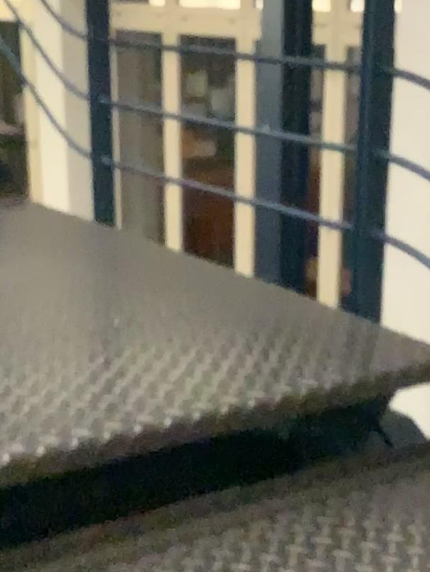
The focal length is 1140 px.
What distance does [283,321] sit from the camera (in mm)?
1866

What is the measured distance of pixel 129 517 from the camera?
1.62m

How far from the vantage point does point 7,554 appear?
4.99 feet

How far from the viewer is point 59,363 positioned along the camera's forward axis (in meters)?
1.66

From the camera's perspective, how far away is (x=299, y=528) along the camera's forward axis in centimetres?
156

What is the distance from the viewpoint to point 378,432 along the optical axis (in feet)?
5.84

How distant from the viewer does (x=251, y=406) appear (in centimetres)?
155

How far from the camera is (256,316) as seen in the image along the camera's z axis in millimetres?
1898
